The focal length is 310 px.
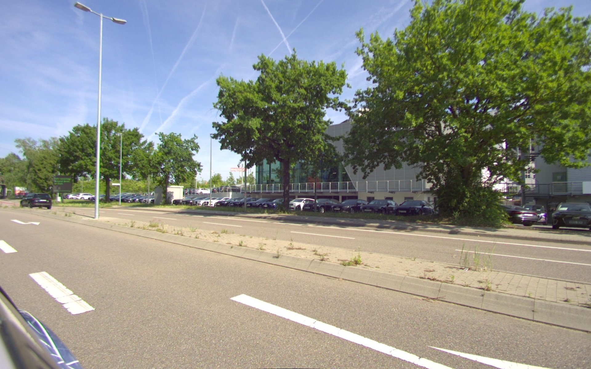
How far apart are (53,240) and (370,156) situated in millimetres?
14124

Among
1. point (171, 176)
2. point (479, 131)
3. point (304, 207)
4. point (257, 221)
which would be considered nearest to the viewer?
point (479, 131)

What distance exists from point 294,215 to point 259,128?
666 cm

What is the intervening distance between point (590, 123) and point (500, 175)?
178 inches

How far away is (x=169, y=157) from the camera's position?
35.4 m

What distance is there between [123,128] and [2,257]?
174ft

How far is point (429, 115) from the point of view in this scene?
19694 millimetres

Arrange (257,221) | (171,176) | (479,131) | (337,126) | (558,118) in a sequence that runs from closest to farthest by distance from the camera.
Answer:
1. (558,118)
2. (479,131)
3. (257,221)
4. (171,176)
5. (337,126)

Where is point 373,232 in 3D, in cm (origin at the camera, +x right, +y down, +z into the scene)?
(348, 202, 1294)

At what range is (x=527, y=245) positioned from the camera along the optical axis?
31.5ft

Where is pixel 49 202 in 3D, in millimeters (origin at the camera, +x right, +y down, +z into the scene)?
(-23596, 1784, 30051)

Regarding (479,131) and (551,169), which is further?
(551,169)

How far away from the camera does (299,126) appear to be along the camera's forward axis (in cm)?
2255

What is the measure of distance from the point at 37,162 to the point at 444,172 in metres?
88.6

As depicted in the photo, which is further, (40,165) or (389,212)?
(40,165)

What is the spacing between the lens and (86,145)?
1805 inches

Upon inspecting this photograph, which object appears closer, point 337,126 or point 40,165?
point 337,126

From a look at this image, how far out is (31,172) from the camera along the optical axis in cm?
7511

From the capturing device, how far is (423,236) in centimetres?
1171

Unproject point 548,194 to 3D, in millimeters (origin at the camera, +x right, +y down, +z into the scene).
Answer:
(25742, 1050, 30760)

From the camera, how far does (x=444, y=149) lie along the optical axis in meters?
16.0

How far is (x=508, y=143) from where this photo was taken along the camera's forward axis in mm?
18915

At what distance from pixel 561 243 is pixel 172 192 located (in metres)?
41.7
